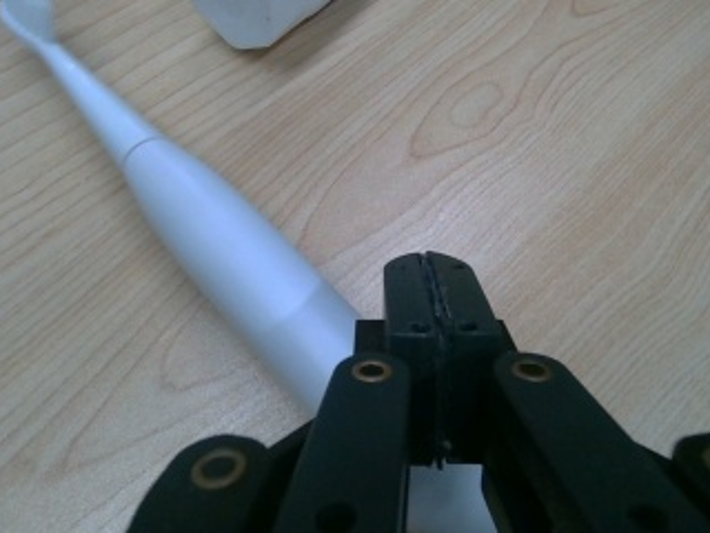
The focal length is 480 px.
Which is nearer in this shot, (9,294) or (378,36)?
(9,294)

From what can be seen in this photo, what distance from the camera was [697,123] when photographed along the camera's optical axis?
165 mm

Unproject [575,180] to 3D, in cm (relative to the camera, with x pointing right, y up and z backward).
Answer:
(7.2, 2.8, -15.3)

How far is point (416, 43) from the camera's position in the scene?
176 millimetres

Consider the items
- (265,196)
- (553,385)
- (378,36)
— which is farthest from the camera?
(378,36)

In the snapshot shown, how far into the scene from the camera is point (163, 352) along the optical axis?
128mm

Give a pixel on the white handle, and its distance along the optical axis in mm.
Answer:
(225,252), 124 mm

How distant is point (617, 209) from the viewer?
0.490 feet

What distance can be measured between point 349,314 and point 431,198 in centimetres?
6.0

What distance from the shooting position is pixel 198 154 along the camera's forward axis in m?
0.153

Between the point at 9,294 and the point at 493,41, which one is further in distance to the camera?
the point at 493,41

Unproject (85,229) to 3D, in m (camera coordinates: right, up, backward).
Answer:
(-0.078, 0.011, -0.141)

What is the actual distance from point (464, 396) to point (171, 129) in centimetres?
12.8

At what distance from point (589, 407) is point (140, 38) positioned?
18.2 centimetres

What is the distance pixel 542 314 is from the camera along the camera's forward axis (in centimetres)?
13.4

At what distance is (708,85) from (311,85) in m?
0.147

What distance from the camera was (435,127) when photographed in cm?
16.0

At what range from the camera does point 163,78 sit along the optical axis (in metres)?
0.165
